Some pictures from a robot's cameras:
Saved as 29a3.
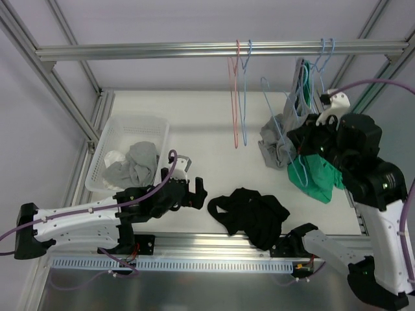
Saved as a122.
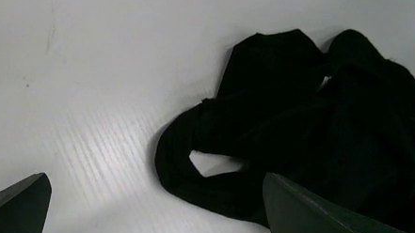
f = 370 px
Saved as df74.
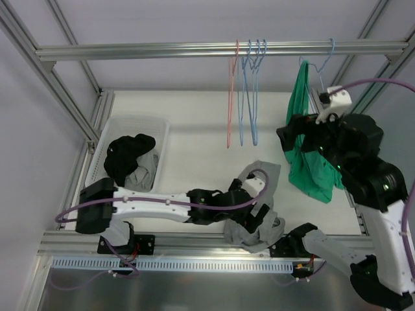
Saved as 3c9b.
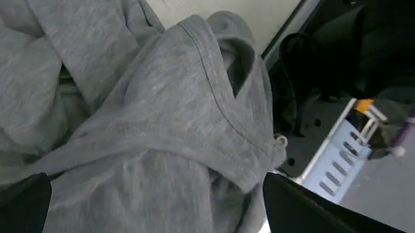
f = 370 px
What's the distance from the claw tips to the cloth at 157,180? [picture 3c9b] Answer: about 3.0 inches
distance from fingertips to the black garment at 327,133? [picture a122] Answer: about 7.7 inches
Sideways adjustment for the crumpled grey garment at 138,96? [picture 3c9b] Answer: 0.4 inches to the left
